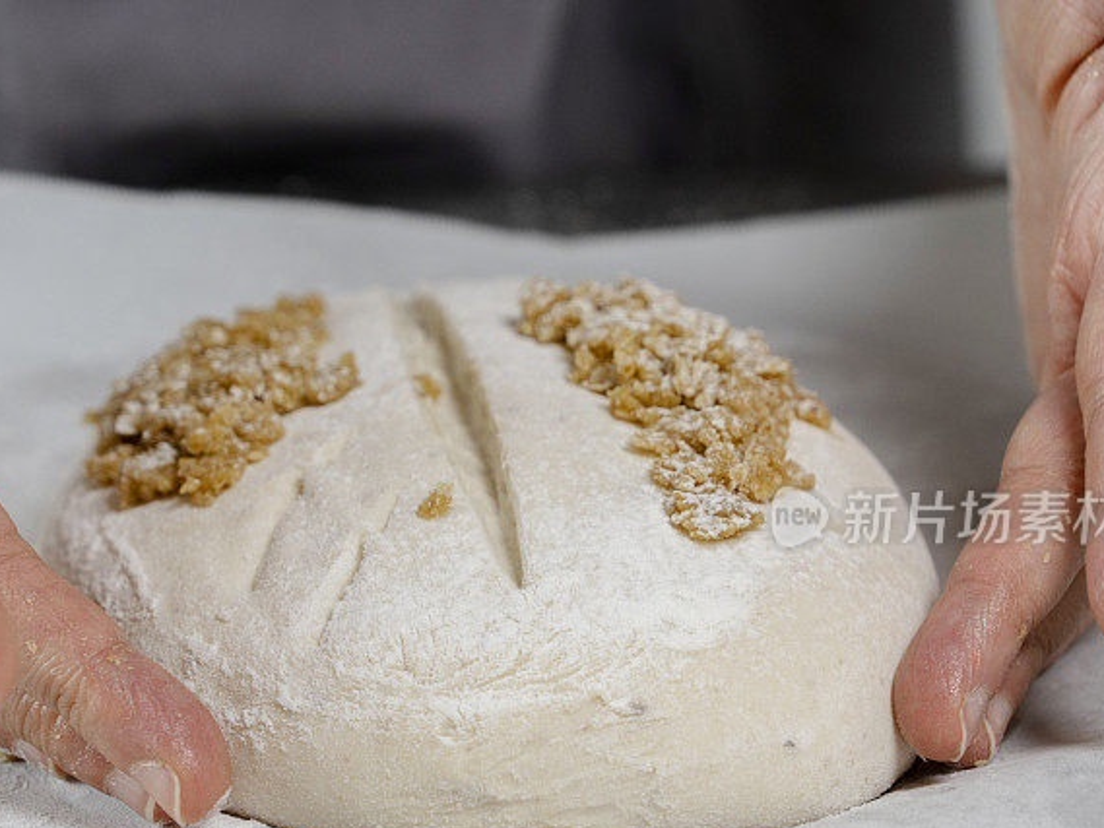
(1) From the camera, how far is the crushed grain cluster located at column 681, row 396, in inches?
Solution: ~21 inches
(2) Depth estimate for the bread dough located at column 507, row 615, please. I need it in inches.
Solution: ~19 inches
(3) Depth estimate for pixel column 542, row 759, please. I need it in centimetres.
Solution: ~48 centimetres
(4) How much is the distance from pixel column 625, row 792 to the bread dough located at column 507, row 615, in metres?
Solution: ~0.05 metres
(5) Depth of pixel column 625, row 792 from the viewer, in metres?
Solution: ~0.48 metres
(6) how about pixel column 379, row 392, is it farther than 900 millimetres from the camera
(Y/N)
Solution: N
